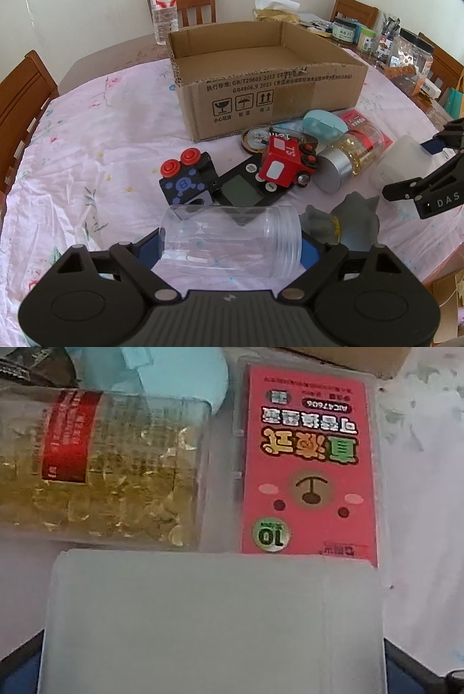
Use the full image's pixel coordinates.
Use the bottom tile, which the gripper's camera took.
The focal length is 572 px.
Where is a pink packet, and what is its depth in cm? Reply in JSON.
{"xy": [307, 459], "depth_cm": 19.0}
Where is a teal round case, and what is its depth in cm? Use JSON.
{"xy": [152, 355], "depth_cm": 19.1}
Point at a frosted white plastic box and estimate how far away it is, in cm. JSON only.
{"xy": [214, 659], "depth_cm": 11.6}
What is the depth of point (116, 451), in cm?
14.7
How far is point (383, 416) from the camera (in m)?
0.214
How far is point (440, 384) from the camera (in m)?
0.223
